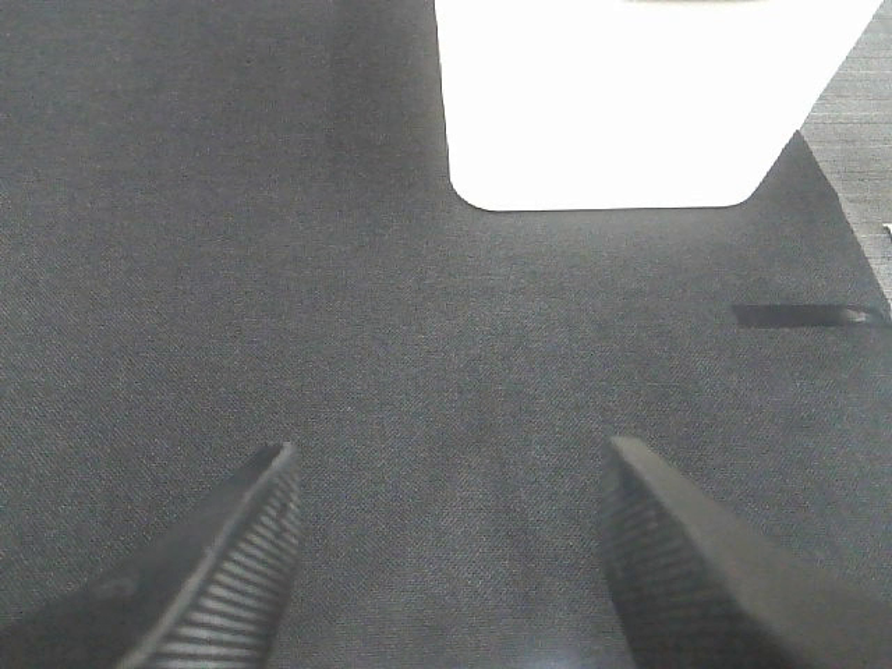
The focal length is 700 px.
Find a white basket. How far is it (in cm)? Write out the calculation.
Position in the image: (641, 98)
Edges: (443, 105), (813, 105)
Size in pixels = 813 - 443 = 370 px
True size ≈ 20.6 cm
Distance from the camera = focal length * true size / size in pixels = 700 * 20.6 / 370 = 39.0 cm
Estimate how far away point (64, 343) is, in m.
0.40
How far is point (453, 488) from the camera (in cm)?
36.2
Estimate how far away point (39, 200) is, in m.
0.47
